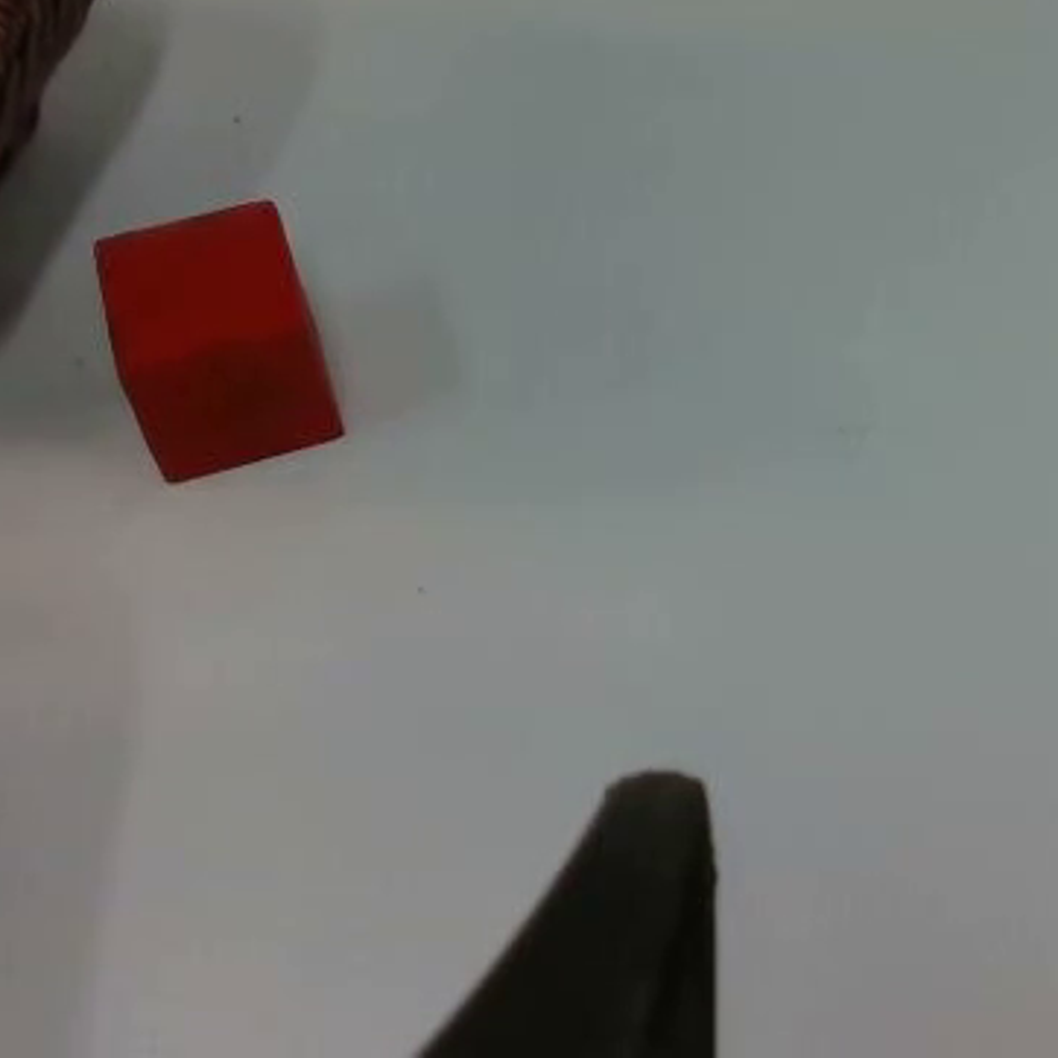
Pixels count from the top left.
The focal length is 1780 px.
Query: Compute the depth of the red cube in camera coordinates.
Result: 45.5 cm
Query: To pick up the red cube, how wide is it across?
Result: 5.0 cm
